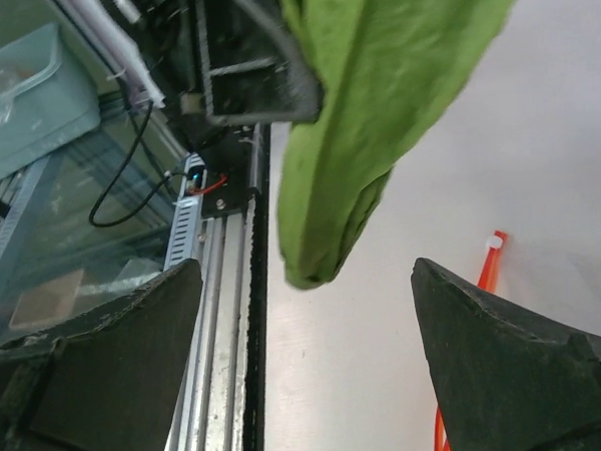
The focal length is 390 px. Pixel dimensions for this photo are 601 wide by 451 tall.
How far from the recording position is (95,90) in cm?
83.6

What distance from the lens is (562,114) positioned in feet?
1.56

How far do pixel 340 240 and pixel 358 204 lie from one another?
0.02m

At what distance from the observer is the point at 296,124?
0.486 ft

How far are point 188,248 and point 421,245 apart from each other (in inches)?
12.16

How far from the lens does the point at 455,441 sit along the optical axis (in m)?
0.11

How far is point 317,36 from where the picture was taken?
127mm

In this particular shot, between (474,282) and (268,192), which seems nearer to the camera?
(474,282)

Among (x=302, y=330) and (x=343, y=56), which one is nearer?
(x=343, y=56)

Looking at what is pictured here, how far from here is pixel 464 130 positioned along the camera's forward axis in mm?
509

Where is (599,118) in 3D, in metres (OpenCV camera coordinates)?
(0.359, -0.128, 0.454)

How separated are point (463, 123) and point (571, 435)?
51.4 centimetres

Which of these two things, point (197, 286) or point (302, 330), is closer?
point (197, 286)

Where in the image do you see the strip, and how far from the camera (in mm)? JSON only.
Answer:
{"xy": [487, 272], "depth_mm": 391}

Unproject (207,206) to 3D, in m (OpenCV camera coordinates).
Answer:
(-0.133, -0.027, 0.568)

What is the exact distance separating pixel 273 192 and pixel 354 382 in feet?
0.92

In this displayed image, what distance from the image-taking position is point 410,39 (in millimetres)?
110

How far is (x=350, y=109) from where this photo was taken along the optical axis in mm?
124
